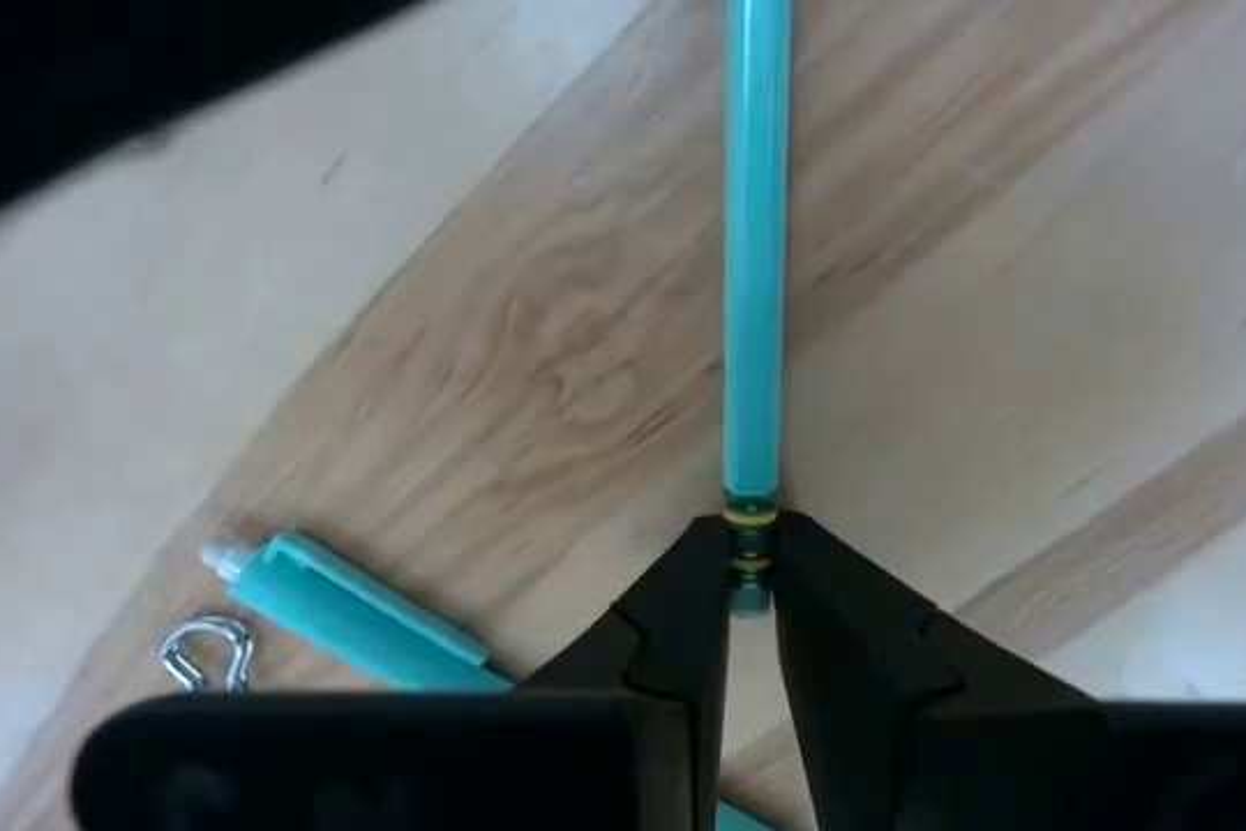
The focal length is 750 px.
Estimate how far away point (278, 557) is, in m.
0.115
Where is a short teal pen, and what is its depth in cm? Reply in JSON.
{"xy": [291, 578], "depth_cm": 11.5}
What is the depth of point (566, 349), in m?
0.107
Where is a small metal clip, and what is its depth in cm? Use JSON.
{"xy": [218, 624], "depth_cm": 12.5}
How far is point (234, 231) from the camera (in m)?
0.106
